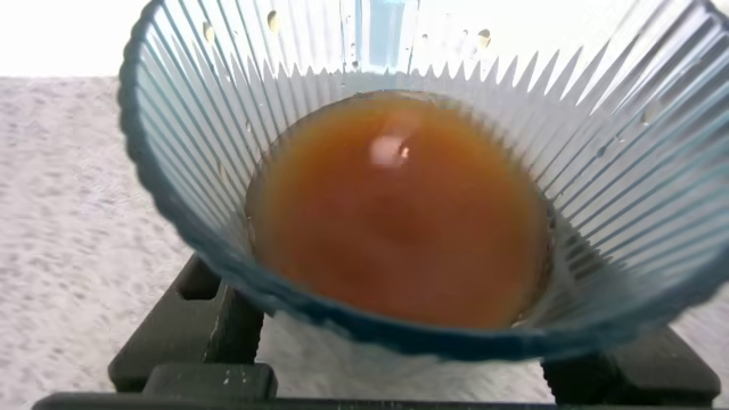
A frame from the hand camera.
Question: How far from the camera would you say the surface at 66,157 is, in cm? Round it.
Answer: roughly 22 centimetres

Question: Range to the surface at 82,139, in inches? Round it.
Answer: roughly 9 inches

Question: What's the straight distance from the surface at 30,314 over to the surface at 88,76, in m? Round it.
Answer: roughly 0.16 metres

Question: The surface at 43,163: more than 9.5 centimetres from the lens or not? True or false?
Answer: true

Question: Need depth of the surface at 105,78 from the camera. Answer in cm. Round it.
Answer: roughly 25 centimetres

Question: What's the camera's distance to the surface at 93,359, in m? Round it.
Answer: roughly 0.17 metres

